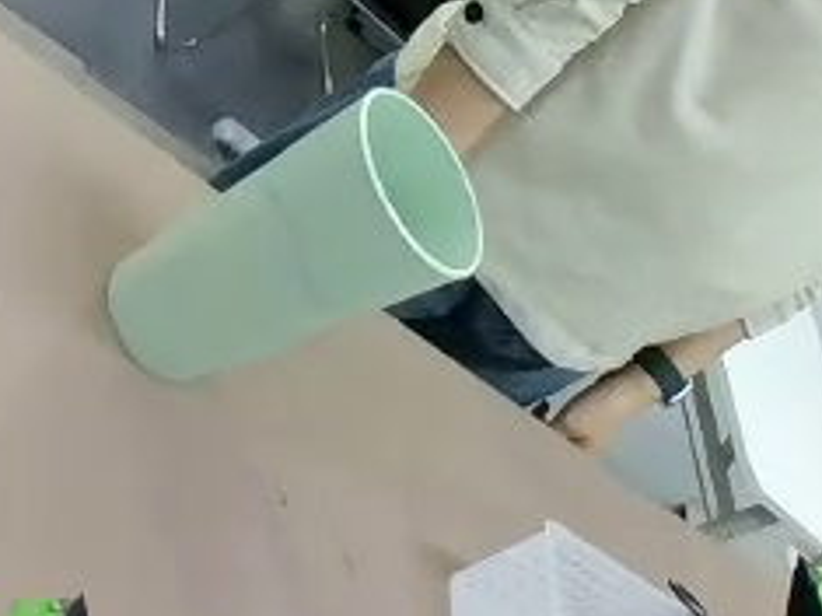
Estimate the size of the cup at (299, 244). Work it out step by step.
Actual span ≈ 17.3 cm
Edges: (121, 334), (459, 165)
Apparent span = √((459 − 121)² + (334 − 165)²) = 378 px
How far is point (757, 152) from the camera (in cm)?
85.2
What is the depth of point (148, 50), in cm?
236.3
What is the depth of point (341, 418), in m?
0.706
